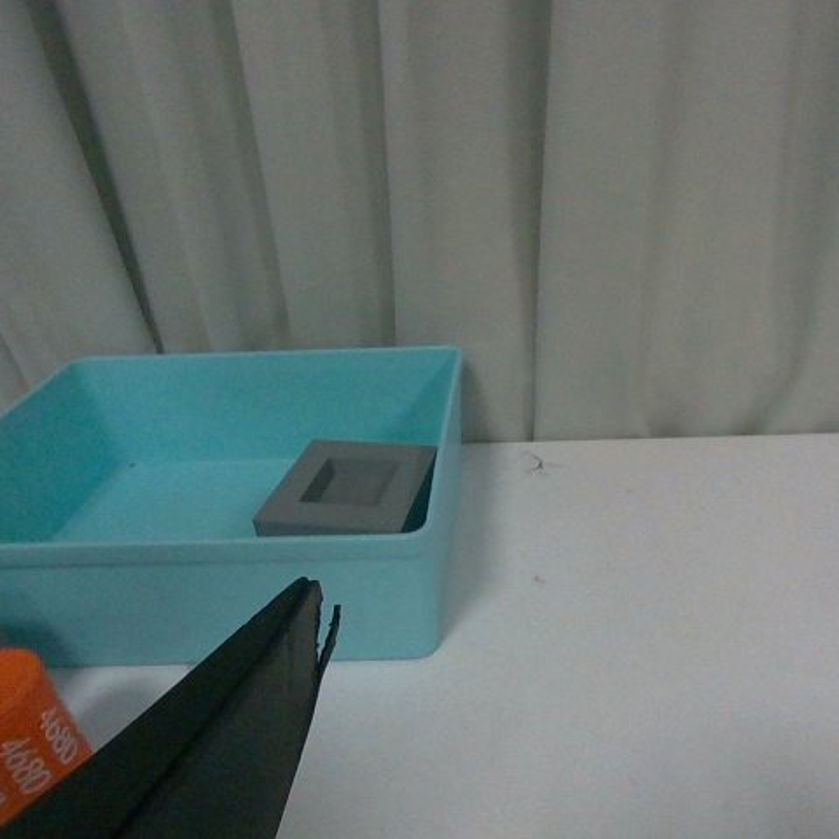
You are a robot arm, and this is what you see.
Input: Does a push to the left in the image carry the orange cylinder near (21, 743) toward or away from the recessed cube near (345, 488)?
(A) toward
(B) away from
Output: B
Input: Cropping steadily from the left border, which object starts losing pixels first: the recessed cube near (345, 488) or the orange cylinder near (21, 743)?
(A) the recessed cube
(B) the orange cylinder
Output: B
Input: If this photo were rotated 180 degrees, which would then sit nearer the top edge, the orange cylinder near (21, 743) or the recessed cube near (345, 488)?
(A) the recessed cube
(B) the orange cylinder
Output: B
